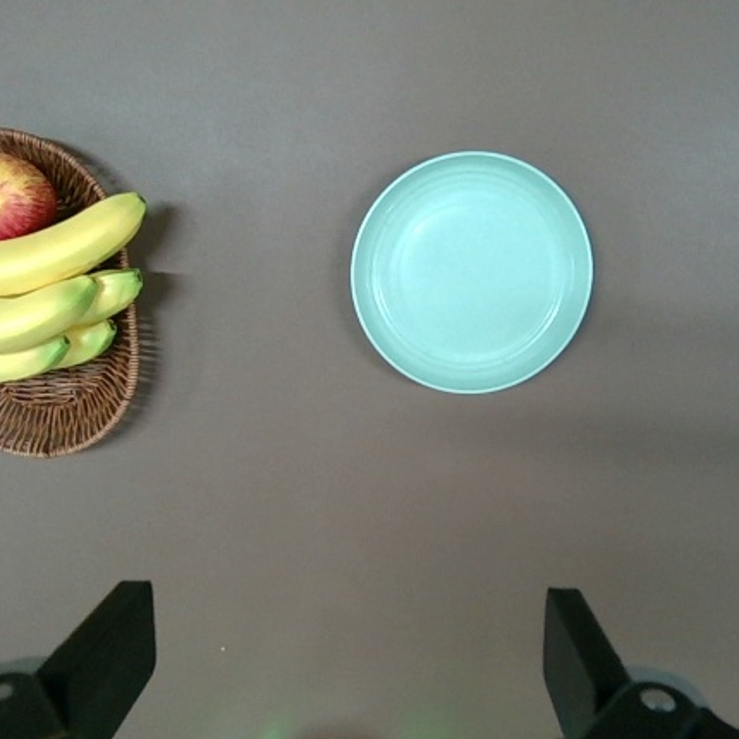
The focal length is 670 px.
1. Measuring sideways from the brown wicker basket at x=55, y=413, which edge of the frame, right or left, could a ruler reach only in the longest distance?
right
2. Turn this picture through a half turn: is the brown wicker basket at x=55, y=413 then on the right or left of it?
right
